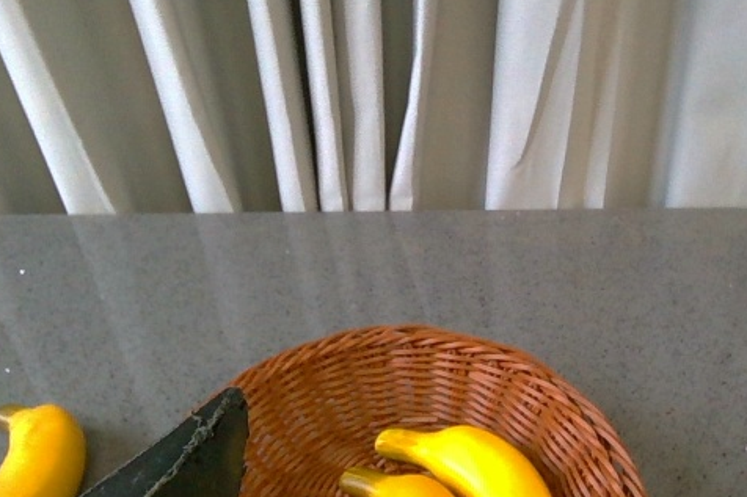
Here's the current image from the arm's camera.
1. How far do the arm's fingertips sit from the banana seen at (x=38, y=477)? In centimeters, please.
34.5
